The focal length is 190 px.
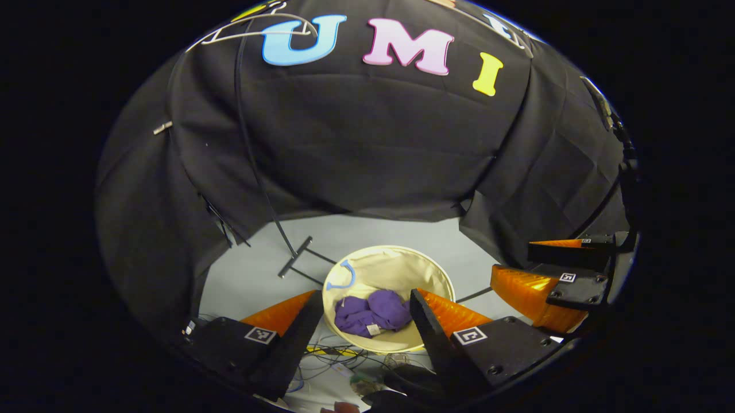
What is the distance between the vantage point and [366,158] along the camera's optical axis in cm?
79.5

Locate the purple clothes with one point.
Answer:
(372,314)

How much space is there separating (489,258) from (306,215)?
52.84 inches

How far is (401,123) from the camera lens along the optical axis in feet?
2.197

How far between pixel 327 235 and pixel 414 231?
22.30 inches

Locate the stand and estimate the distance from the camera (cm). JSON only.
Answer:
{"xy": [298, 254], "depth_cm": 97.4}

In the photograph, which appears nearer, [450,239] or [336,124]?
[336,124]

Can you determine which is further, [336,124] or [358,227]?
[358,227]

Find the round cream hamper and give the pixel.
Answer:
(422,267)

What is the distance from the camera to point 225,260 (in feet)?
3.033

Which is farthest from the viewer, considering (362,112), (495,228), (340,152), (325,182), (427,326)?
(495,228)

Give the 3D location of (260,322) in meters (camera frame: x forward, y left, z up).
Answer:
(0.077, 0.064, -0.076)

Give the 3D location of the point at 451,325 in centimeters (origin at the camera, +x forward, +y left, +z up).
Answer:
(7.7, -4.8, -7.5)

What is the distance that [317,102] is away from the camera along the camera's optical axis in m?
0.560

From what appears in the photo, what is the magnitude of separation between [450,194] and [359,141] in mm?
696

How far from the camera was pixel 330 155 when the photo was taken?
75.8cm

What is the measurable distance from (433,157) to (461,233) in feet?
2.359

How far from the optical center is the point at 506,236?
98.8 centimetres

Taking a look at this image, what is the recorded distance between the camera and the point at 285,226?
1100mm

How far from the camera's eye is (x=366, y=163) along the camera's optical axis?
82.0 centimetres
